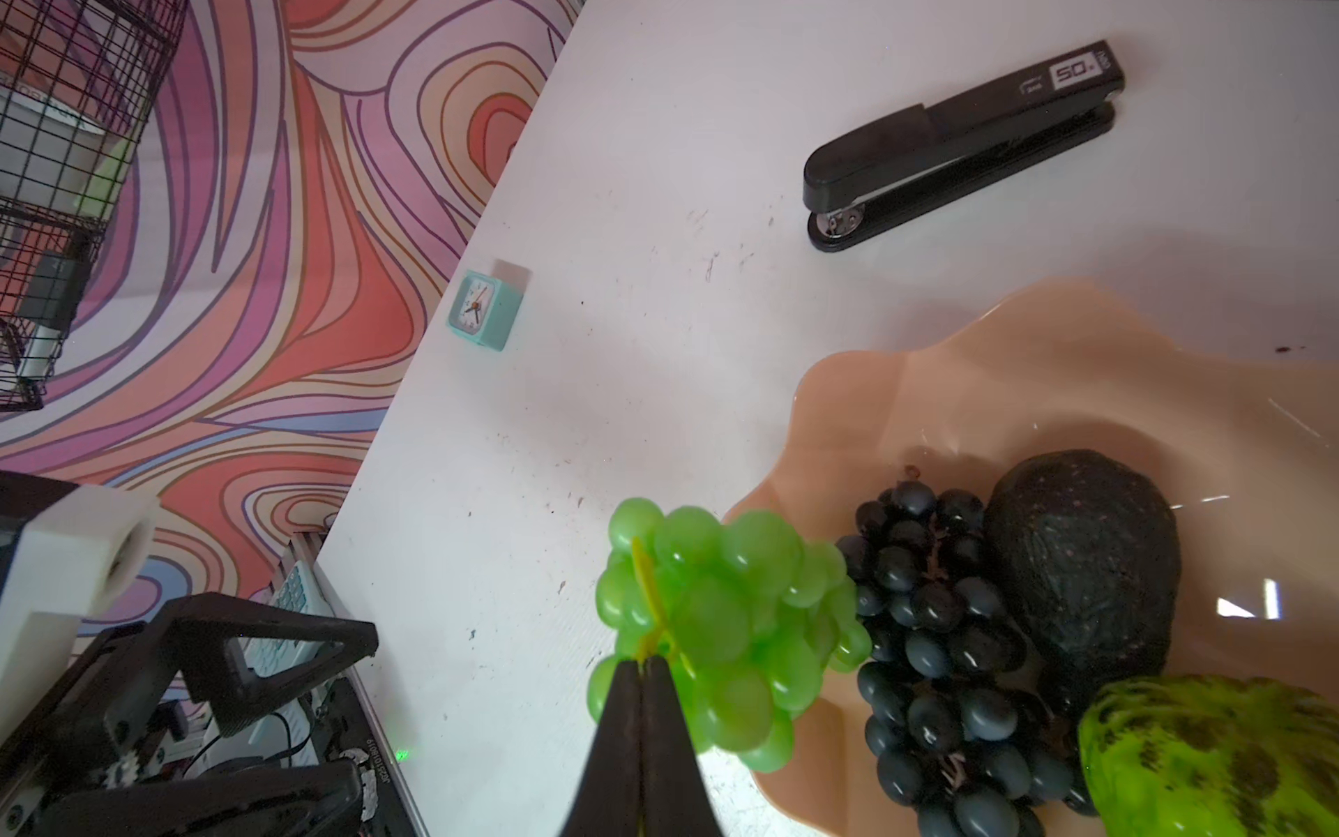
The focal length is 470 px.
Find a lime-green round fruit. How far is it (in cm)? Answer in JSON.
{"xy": [1201, 774], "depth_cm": 13.3}
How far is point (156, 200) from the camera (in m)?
0.402
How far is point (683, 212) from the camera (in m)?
0.382
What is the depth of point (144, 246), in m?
0.410
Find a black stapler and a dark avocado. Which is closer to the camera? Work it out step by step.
Black stapler: at (923, 155), depth ≈ 24.9 cm
Dark avocado: at (1081, 524), depth ≈ 17.5 cm
Comparison: 17.5 < 24.9
Closer: dark avocado
